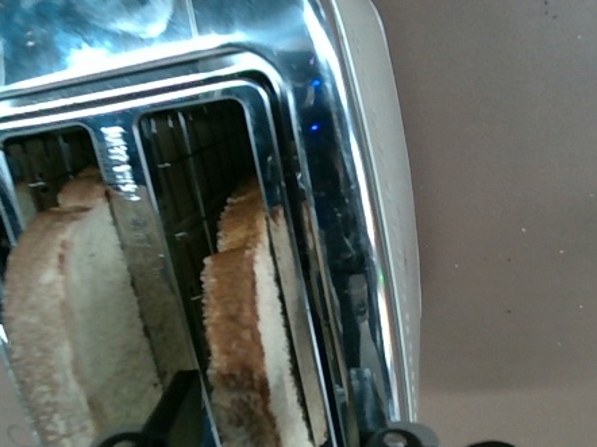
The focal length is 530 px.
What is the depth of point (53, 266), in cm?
14.1
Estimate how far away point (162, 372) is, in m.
0.182
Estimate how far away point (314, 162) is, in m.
0.153
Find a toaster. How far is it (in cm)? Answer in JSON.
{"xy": [172, 49], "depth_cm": 14.7}
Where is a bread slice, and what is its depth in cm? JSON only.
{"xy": [81, 362], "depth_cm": 14.4}
